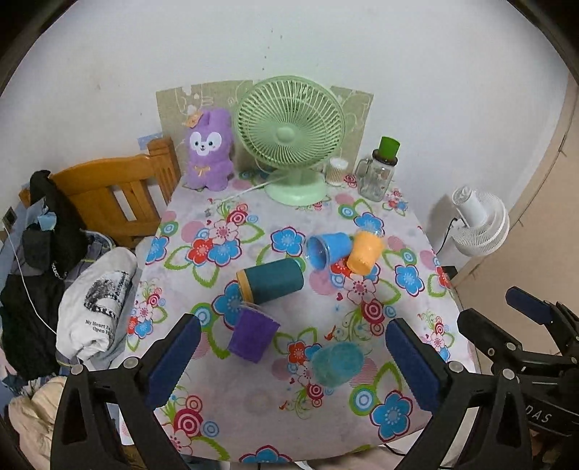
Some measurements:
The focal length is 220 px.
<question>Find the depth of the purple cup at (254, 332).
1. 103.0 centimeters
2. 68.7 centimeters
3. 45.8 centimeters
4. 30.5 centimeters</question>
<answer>4</answer>
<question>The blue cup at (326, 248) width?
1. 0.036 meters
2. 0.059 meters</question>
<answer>2</answer>
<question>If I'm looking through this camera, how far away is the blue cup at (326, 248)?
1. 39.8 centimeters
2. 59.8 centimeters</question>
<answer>1</answer>
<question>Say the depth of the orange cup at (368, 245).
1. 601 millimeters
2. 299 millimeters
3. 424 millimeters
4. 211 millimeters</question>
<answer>3</answer>
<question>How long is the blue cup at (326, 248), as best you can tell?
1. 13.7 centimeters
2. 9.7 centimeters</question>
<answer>2</answer>
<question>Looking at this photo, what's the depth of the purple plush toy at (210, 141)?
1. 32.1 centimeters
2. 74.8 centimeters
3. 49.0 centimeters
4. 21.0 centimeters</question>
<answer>3</answer>
